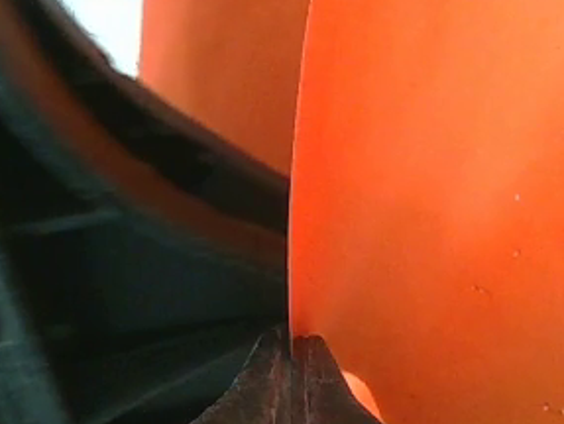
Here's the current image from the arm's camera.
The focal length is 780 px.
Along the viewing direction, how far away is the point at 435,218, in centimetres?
16.2cm

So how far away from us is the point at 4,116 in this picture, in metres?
0.108m

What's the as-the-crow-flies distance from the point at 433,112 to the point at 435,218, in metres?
0.022m

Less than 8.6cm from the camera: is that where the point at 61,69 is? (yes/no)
No

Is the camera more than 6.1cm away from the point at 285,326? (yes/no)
Yes

